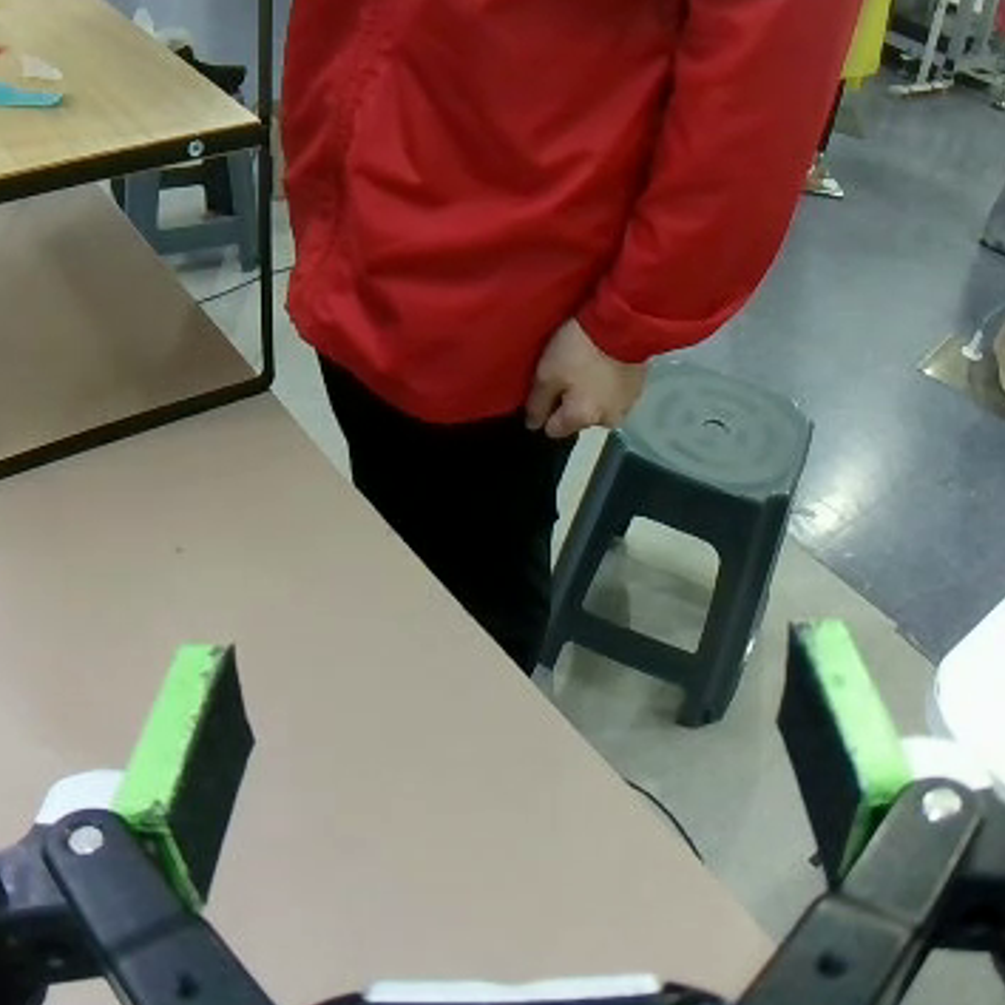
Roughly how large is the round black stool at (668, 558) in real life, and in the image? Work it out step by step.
True size ≈ 42.5 cm
Edge pixels: (633, 666), (729, 377)
Size in pixels = √((729 - 633)² + (666 - 377)²) = 305 px
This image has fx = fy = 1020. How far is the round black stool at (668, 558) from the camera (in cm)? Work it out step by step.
Distance = focal length × true size / size in pixels = 1020 × 42.5 / 305 = 142.1 cm
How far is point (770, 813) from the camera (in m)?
1.263
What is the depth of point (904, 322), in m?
2.443
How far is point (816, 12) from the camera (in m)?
0.492
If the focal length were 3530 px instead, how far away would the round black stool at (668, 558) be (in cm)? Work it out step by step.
Distance = focal length × true size / size in pixels = 3530 × 42.5 / 305 = 491.9 cm
